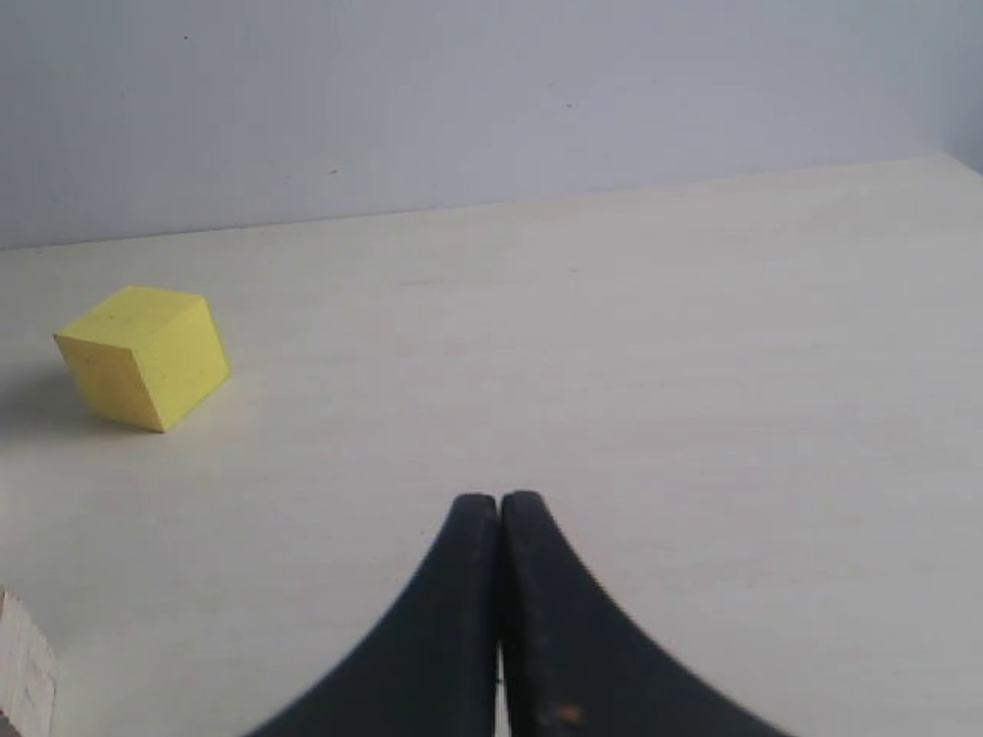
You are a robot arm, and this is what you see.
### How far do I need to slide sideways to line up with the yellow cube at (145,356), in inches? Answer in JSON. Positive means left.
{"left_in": 7.4}

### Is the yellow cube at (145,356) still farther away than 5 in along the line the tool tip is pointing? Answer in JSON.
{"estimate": true}

